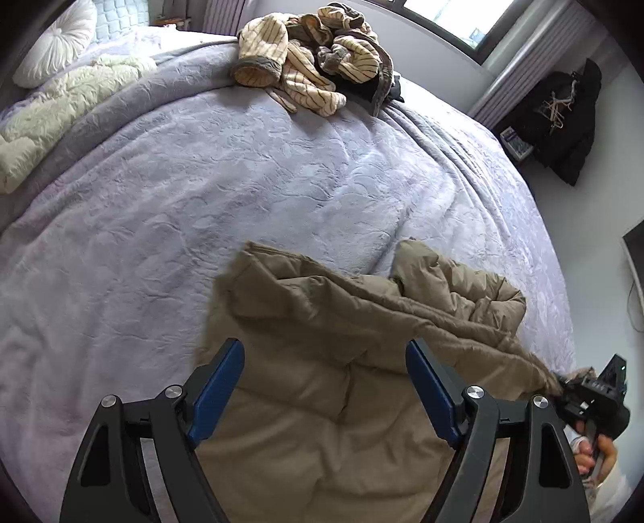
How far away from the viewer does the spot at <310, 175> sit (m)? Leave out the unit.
0.353
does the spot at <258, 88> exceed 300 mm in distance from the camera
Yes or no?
yes
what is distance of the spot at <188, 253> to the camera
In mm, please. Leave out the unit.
247
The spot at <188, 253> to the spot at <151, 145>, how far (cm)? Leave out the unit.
23.0
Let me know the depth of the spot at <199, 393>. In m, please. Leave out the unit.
0.070
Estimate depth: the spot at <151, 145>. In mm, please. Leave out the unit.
290
